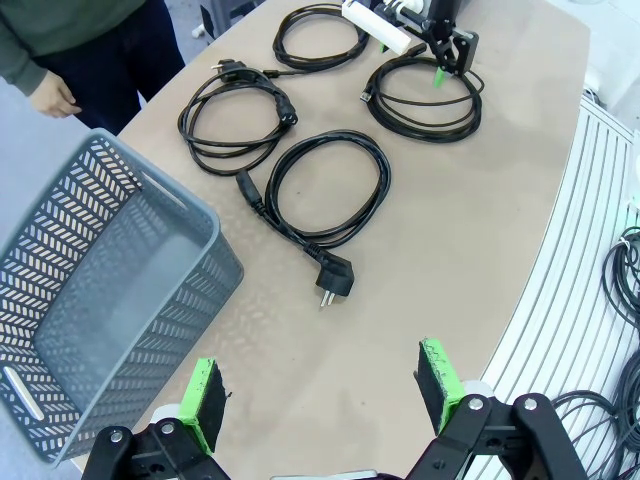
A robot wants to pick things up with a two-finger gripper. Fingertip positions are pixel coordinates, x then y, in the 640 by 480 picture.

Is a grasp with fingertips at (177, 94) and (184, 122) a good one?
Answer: No

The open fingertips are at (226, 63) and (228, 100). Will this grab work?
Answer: Yes

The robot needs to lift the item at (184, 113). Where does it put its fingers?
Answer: [[259, 102], [314, 120]]

